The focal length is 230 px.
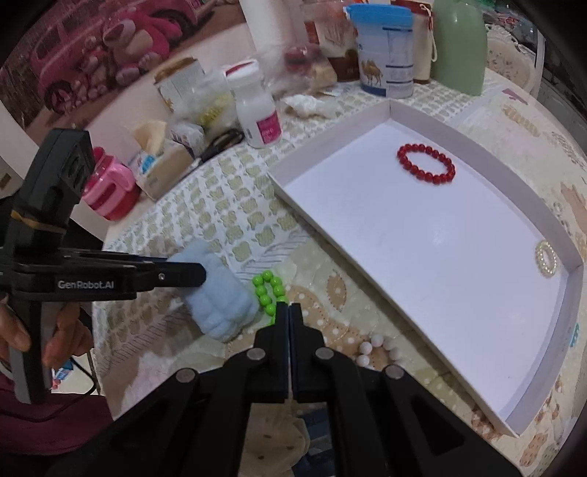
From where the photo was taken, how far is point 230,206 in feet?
0.799

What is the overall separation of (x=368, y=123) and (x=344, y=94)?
0.127 meters

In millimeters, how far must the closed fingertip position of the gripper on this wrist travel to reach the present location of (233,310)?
48

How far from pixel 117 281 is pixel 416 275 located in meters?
0.202

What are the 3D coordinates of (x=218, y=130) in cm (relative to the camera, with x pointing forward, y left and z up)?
(31.5, 10.5, 19.5)

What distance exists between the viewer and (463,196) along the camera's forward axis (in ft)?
0.559

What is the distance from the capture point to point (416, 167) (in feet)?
0.627

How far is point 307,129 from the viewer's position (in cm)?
27.0

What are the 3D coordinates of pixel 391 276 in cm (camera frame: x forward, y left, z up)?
(16.2, -8.5, -2.0)

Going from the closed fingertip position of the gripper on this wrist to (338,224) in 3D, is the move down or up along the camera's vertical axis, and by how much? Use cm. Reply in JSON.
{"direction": "up", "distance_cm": 6.0}

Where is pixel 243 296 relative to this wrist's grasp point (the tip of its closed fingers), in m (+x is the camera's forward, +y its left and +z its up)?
(0.034, 0.031, 0.003)

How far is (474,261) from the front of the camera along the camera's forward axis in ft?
0.469

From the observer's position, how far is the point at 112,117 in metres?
0.258

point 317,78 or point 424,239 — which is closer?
point 424,239

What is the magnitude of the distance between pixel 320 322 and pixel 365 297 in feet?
0.131

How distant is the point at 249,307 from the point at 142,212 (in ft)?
0.846

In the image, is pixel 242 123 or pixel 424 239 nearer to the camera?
pixel 424 239

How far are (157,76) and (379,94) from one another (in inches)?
14.46

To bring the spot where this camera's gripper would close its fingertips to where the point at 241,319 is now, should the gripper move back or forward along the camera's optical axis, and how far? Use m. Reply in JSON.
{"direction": "forward", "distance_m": 0.035}

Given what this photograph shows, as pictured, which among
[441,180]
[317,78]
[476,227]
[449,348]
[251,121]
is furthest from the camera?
[317,78]

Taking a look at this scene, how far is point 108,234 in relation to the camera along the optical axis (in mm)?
314

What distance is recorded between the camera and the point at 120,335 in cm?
20.5

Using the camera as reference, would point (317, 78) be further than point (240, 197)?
Yes

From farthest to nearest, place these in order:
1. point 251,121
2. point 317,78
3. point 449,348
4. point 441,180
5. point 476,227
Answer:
point 317,78 > point 251,121 > point 441,180 > point 476,227 > point 449,348

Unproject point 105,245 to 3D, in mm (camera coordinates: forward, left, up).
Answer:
(301, 310, 9)

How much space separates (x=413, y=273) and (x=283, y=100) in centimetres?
30.0

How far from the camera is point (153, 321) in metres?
0.203
